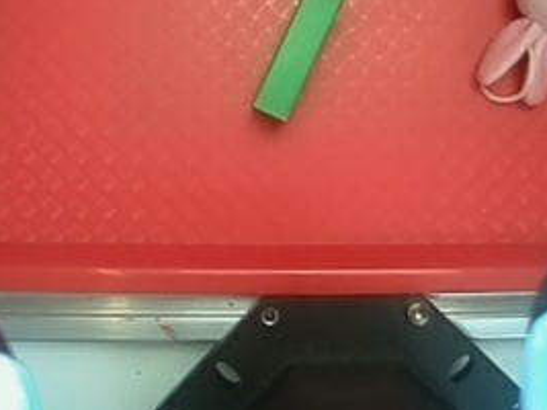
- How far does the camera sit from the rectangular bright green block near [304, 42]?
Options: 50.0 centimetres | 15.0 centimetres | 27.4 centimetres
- 27.4 centimetres
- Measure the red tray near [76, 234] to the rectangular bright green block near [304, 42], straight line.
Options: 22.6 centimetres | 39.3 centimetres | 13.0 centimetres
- 13.0 centimetres
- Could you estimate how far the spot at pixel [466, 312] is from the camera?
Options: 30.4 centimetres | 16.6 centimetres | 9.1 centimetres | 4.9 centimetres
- 30.4 centimetres
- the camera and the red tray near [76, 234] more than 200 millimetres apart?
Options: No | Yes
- Yes
